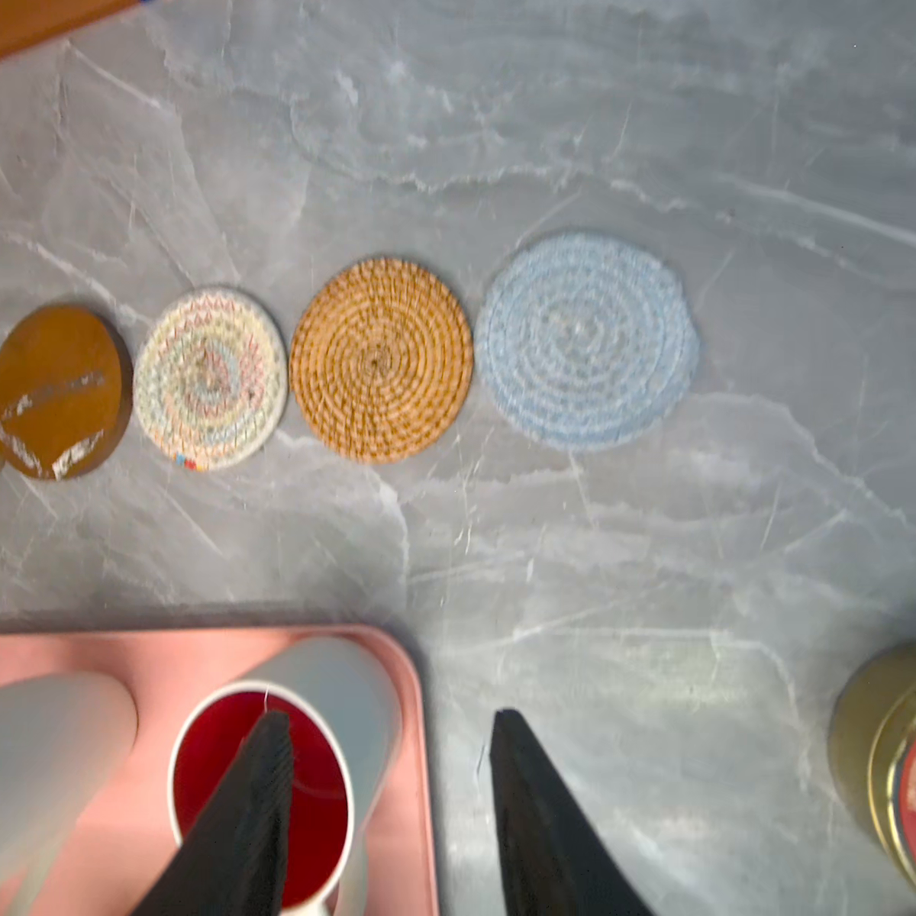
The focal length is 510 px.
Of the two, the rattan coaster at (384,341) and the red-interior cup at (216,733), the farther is the rattan coaster.
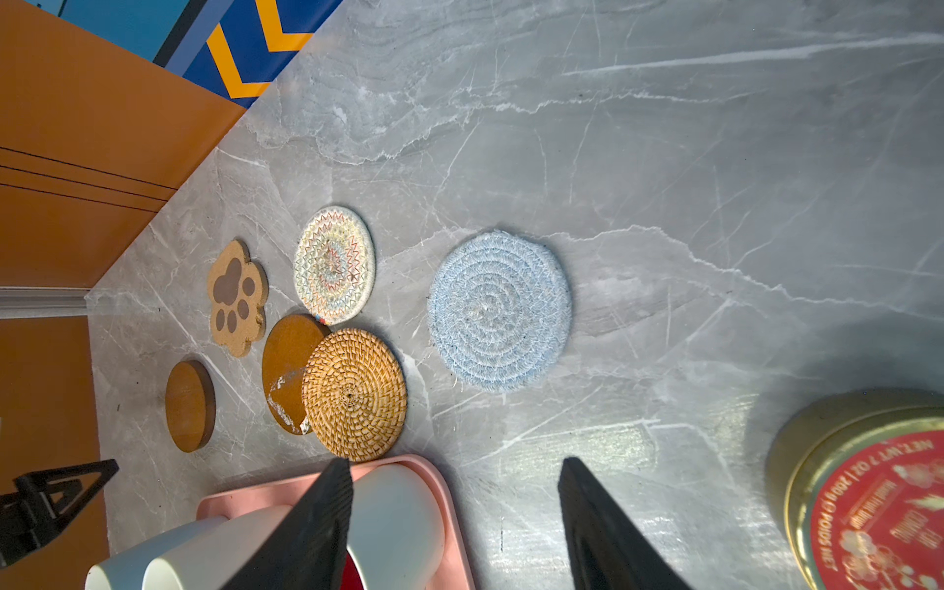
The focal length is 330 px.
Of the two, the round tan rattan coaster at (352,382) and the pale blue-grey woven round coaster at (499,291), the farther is the round tan rattan coaster.
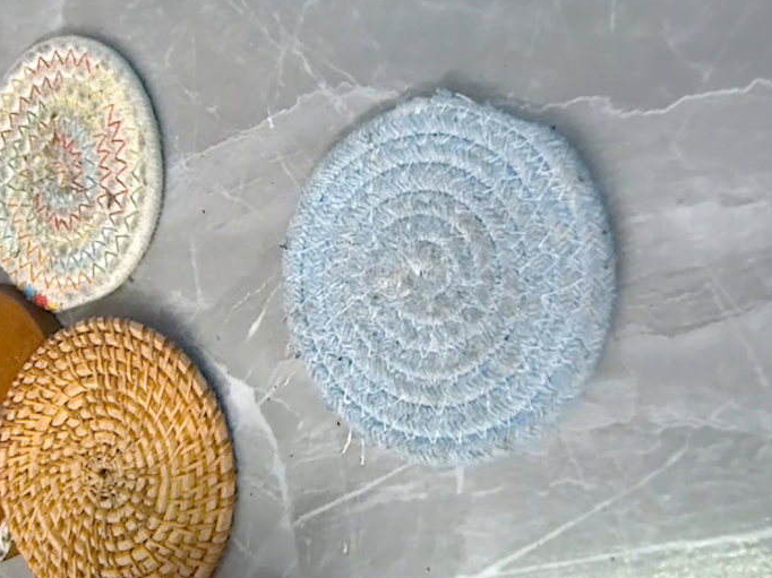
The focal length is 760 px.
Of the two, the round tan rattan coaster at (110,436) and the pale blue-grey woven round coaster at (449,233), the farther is the round tan rattan coaster.
